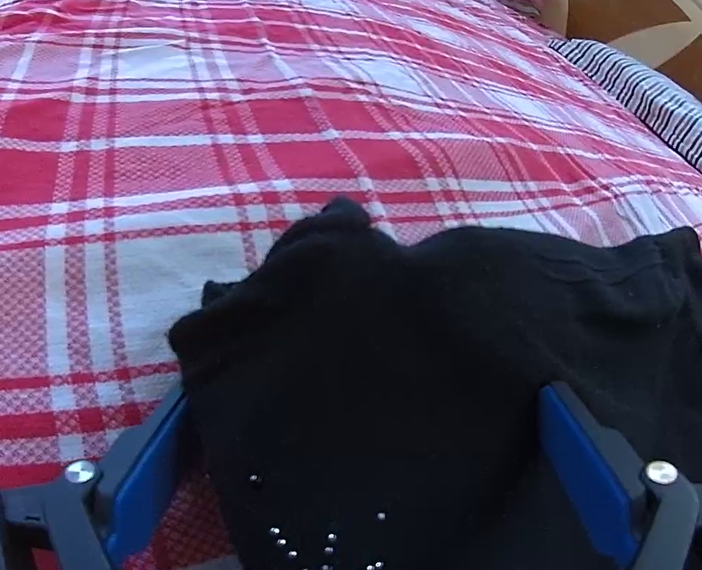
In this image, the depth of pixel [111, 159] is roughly six inches.
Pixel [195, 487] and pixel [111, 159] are five inches apart.
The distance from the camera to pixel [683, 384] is six inches.
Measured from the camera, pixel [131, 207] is five inches away.
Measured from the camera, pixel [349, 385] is four inches away.
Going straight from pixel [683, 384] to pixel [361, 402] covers six inches.
